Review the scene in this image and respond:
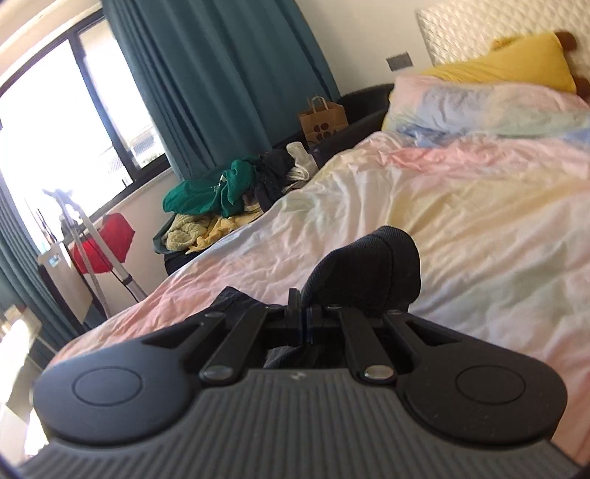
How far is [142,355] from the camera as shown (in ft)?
0.184

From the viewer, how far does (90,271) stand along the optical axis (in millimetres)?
1011

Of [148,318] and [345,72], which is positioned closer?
[148,318]

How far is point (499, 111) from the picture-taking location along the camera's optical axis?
0.563 metres

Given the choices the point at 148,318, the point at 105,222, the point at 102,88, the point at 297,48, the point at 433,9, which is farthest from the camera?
the point at 297,48

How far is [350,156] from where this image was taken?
32.67 inches

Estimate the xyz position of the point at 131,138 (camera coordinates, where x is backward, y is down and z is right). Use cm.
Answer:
(-158.2, -62.2, -117.2)

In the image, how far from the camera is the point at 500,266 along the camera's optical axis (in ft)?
0.983

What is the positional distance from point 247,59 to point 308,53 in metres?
0.501

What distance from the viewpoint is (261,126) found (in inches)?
68.71

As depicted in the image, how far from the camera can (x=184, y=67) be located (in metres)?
1.442

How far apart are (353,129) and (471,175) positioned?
2.681 ft

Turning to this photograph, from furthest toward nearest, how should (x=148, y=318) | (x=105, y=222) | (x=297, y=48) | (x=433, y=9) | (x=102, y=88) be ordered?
(x=297, y=48) > (x=102, y=88) > (x=105, y=222) > (x=433, y=9) > (x=148, y=318)

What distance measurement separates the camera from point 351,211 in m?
0.594

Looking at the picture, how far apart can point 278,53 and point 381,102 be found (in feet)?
2.791

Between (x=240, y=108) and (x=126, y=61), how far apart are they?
869 millimetres

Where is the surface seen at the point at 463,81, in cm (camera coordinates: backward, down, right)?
(-75.2, -52.7, 58.7)

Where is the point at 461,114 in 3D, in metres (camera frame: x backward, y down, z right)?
(-0.677, -0.344, 0.491)

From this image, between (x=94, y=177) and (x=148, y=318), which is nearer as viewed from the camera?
(x=148, y=318)

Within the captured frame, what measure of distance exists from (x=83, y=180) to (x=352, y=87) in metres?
2.116

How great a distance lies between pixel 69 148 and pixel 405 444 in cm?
225.6

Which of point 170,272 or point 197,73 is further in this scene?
point 197,73

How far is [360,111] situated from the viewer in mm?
1687
